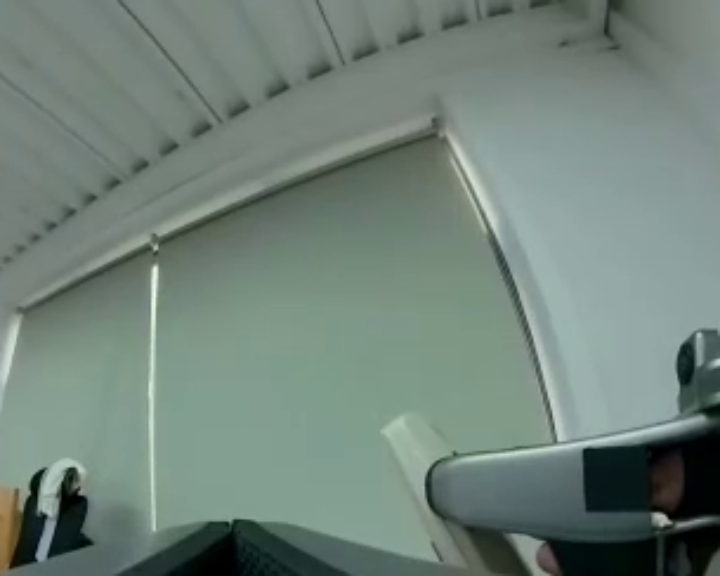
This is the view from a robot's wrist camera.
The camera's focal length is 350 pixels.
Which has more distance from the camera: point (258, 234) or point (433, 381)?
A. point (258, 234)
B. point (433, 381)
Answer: A
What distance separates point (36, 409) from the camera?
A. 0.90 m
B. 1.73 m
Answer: B
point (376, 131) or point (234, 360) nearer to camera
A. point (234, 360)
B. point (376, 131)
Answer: A
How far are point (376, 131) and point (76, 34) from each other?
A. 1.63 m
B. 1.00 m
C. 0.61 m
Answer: A
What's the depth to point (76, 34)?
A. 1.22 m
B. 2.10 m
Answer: A
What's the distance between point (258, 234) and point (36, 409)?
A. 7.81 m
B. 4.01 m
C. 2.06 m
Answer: C
